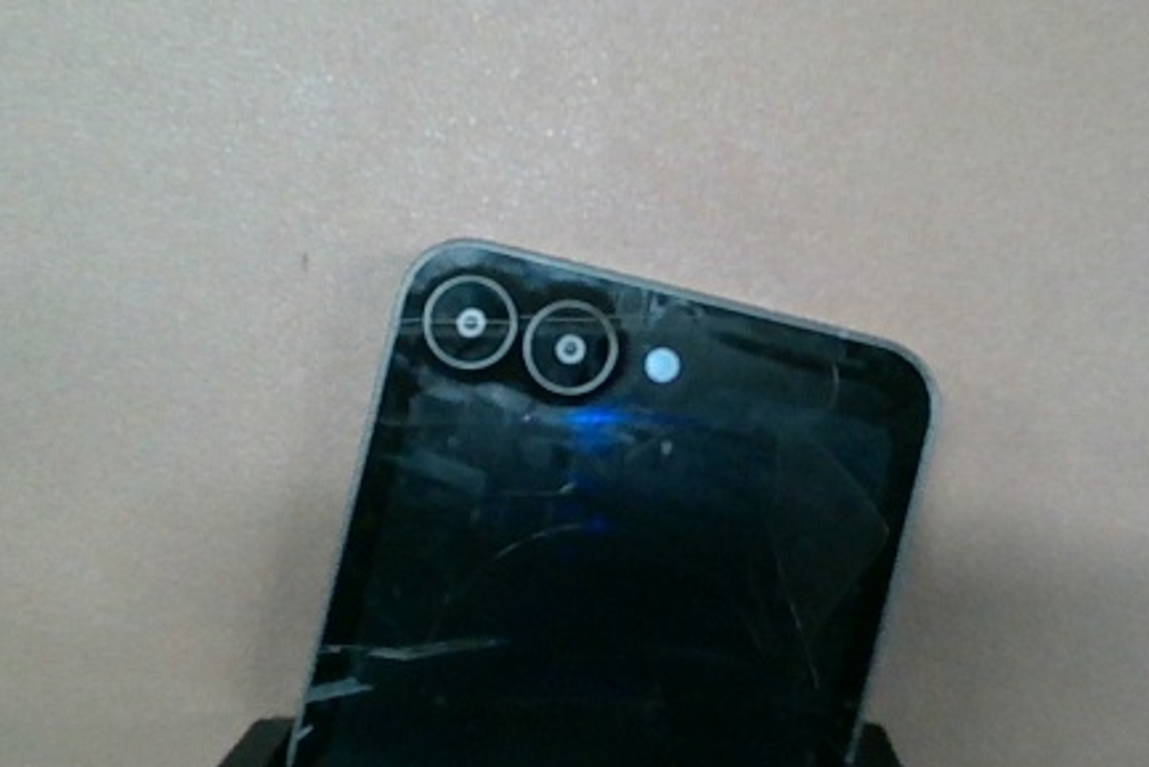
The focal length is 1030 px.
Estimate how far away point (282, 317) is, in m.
0.147
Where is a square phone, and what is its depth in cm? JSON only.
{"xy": [587, 686], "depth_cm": 13.9}
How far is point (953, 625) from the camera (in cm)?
14.9
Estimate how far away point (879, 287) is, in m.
0.148
